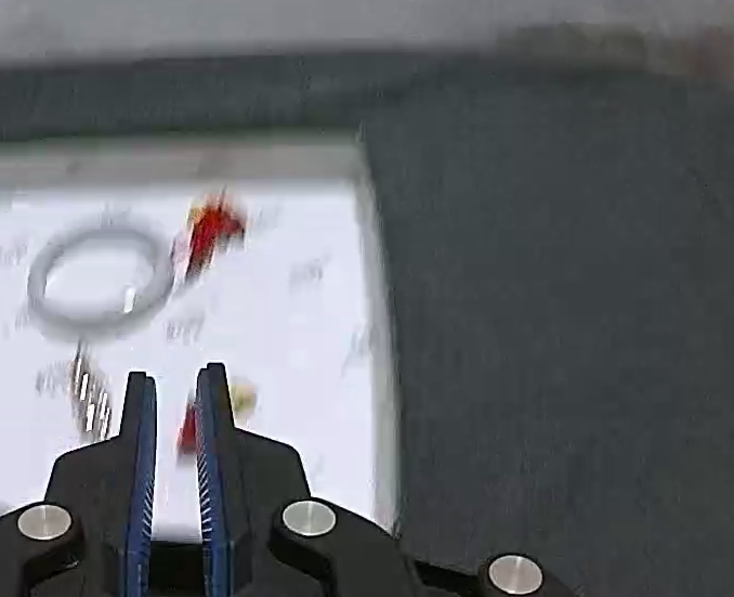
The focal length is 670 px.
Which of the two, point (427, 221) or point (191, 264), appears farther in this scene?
point (427, 221)

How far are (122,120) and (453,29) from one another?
0.859 feet

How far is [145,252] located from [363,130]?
6.56 inches

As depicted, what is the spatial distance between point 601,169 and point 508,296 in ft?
0.44

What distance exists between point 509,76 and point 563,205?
15.7 centimetres

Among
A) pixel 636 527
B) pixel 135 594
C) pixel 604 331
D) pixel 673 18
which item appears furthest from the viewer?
pixel 673 18

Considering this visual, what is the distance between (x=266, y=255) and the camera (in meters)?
0.31

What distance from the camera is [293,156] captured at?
1.075 ft

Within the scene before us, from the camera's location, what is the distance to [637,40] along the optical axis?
1.604ft

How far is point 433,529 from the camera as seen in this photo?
0.725ft

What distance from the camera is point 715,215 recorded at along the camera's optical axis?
13.99 inches

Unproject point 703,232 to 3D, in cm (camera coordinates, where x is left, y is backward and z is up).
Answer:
(-19.4, -34.2, 3.0)

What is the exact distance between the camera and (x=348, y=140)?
0.33m

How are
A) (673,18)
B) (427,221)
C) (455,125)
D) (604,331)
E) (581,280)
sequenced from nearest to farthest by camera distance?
(604,331)
(581,280)
(427,221)
(455,125)
(673,18)

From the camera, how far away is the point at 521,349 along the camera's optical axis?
0.28 m

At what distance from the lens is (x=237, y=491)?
3.57 inches

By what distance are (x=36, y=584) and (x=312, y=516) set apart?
1.42 inches

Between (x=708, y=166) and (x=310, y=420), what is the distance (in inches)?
12.60

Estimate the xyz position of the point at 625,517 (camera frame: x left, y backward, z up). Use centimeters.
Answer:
(-10.0, -22.6, -8.1)

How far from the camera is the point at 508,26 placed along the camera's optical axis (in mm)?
485

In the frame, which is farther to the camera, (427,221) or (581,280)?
(427,221)

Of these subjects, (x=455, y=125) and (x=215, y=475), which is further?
(x=455, y=125)

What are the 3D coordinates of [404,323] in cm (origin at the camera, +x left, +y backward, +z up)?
(-1.6, -28.7, -1.1)
